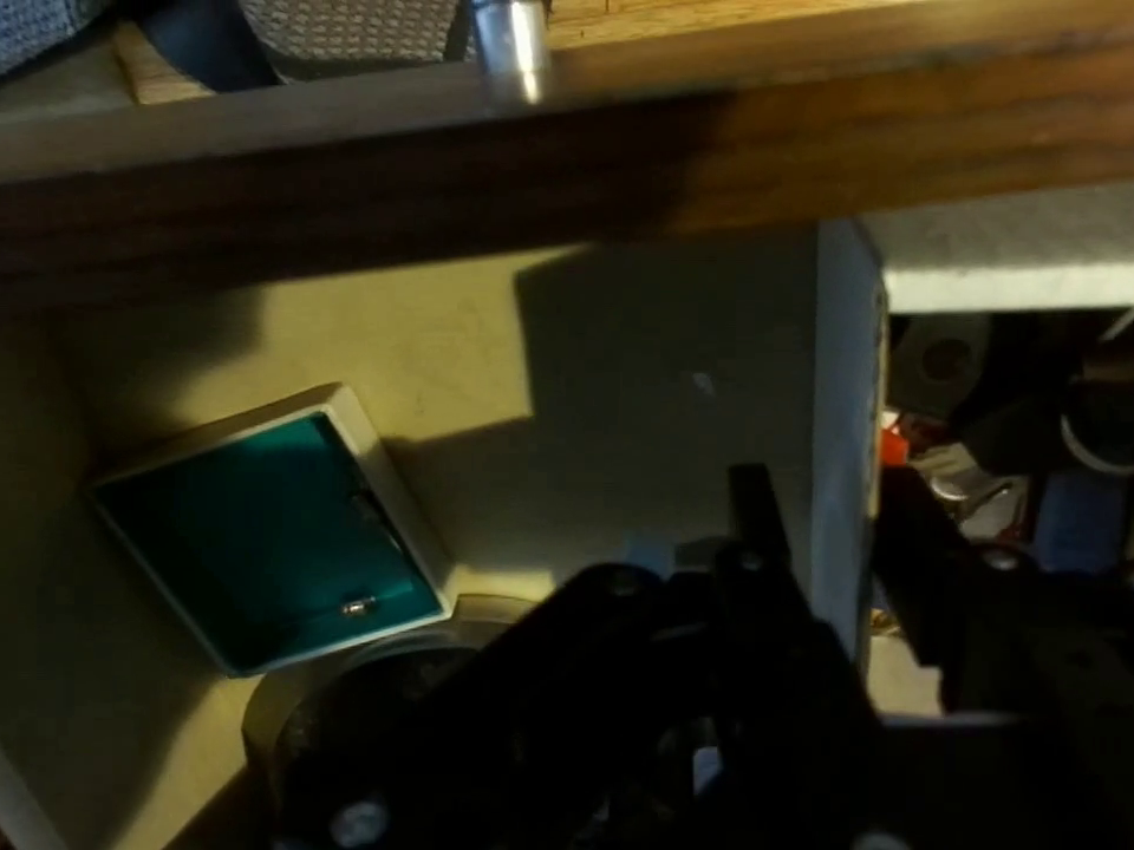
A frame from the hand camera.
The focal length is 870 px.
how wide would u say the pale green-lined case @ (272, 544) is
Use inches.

3.0

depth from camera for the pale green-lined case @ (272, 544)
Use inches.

9.5

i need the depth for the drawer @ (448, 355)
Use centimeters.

22.5

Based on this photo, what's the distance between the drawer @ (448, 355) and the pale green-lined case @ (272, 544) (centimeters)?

7.6

